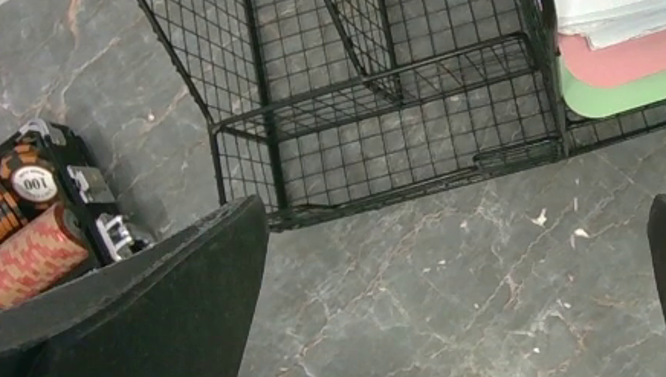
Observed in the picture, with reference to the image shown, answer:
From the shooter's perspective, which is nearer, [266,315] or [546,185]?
[546,185]

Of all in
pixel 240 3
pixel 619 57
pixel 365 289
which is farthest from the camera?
pixel 240 3

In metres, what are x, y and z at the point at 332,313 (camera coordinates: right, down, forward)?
(0.001, 0.077, 0.425)

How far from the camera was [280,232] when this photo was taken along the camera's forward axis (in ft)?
1.454

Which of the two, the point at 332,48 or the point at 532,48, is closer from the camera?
the point at 532,48

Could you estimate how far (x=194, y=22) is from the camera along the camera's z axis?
0.484m

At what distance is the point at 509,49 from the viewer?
0.397 metres

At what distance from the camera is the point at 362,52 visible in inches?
16.98

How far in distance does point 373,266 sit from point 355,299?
0.023 meters

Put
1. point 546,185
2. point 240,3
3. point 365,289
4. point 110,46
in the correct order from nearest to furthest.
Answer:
point 546,185, point 365,289, point 240,3, point 110,46

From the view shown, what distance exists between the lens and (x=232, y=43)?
1.543 feet

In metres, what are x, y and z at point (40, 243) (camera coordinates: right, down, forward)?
(-0.175, 0.032, 0.450)

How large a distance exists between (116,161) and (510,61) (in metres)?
0.281

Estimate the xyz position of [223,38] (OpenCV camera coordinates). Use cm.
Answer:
(-7.4, -10.4, 47.4)

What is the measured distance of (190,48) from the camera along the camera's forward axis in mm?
483

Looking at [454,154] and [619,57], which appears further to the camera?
[454,154]

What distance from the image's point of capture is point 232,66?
1.537ft

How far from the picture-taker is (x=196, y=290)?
11.7 centimetres

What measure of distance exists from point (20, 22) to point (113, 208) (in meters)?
0.181

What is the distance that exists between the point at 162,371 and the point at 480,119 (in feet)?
1.058

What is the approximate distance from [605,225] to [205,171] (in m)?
0.264

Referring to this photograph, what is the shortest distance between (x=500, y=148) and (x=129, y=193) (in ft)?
0.845

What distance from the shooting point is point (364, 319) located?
417 millimetres
